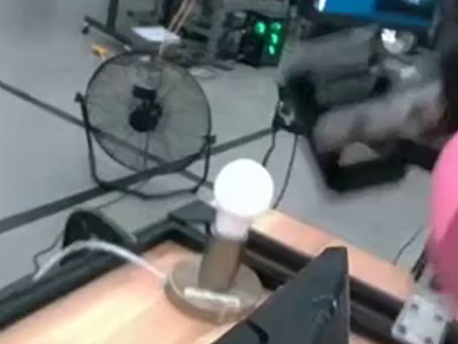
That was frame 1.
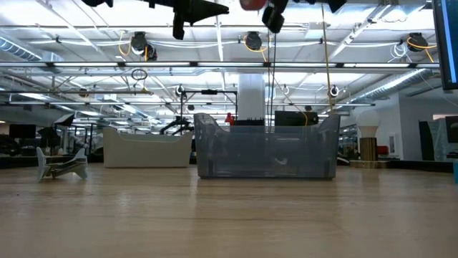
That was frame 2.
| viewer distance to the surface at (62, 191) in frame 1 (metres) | 2.67 |
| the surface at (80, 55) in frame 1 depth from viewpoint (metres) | 4.59 |
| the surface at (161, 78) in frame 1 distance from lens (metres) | 2.71 |
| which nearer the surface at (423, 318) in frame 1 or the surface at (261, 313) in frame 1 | surface at (261, 313) in frame 1 |
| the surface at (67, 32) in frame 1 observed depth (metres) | 5.05 |
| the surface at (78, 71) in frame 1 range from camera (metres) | 4.24 |
